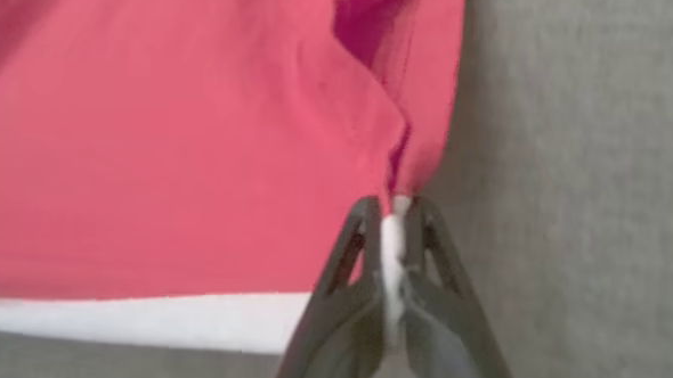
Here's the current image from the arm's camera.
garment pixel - (x=114, y=111)
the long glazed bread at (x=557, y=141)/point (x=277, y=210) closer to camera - No long glazed bread in this image.
